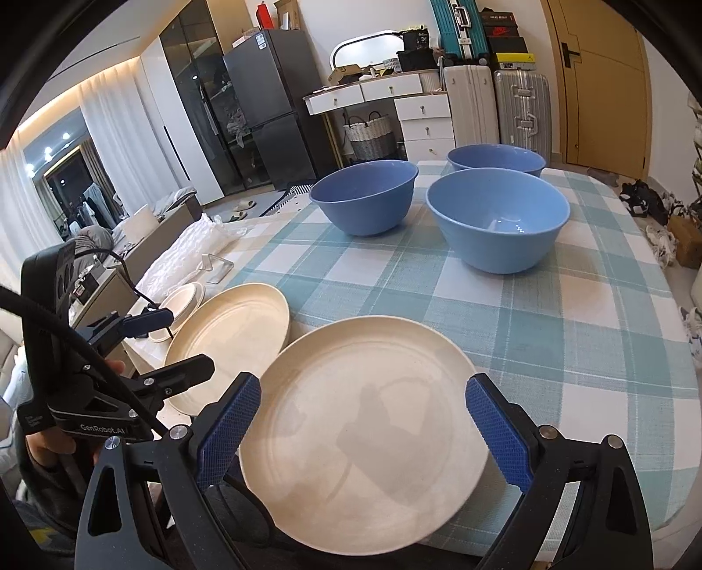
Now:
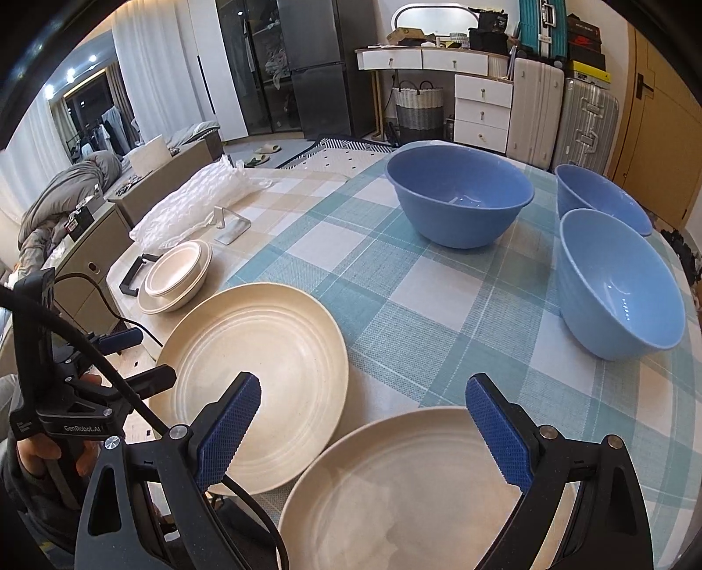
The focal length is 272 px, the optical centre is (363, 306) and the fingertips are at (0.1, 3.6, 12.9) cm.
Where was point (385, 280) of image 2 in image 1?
[322, 268]
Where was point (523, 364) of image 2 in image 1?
[426, 295]
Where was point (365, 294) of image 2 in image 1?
[308, 280]
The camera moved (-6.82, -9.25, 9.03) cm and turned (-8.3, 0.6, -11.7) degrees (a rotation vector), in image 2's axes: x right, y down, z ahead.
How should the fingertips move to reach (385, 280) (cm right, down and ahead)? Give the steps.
Same point in image 1: (322, 268)
Lens distortion: small
With the camera's turn undone = (322, 268) rotated by (8.3, -0.6, 11.7) degrees = (331, 219)
Disparity in y = 219 - 280 = -61 px
Pixels from centre = 219 - 306 = -87 px
Depth = (focal length * move down - pixels from centre * move ahead) / disparity = (272 * (-9.25) - (-87) * 9.03) / (-61) = (-2516 - (-785.61)) / (-61) = -1730.39 / (-61) = 28.4 cm
Right of the camera = (x - centre x) * depth / focal length = (385 - 363) * 28.4 / 272 = 2.3 cm
Down from the camera = (y - centre y) * depth / focal length = (280 - 306) * 28.4 / 272 = -2.7 cm
Offset = (right, down, depth) - fingertips = (2.3, -2.7, 28.4) - (0.1, 3.6, 12.9) = (2.2, -6.3, 15.5) cm
Between the fingers? no
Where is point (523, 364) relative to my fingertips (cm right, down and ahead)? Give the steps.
Same point in image 1: (426, 295)
Lens distortion: too large to triangulate
Depth by eye: about 20.8 cm
Right of the camera: about 14.2 cm
Down from the camera: about 5.2 cm
Offset = (right, down, depth) - fingertips = (14.2, 5.2, 20.8) - (0.1, 3.6, 12.9) = (14.1, 1.6, 7.9) cm
Between the fingers? no
